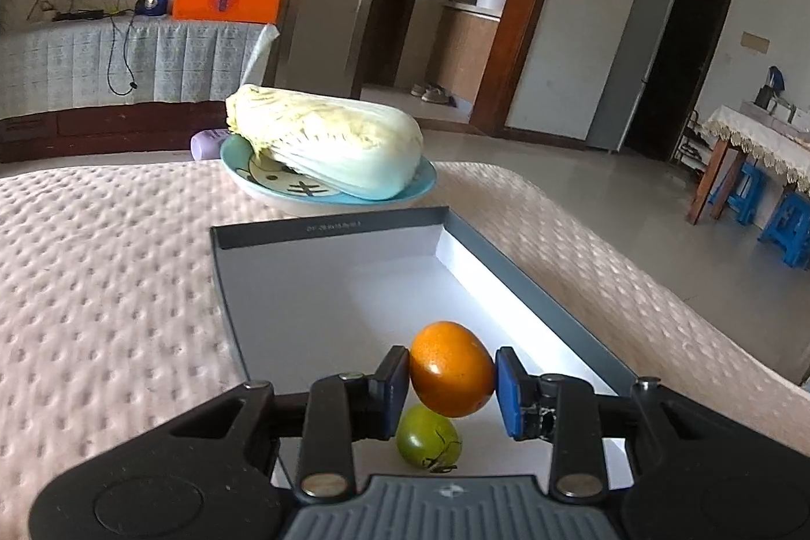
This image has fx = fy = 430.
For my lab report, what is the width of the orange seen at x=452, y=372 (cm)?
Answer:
2.8
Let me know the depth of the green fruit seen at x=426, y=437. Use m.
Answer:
0.169
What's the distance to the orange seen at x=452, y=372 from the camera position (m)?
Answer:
0.136
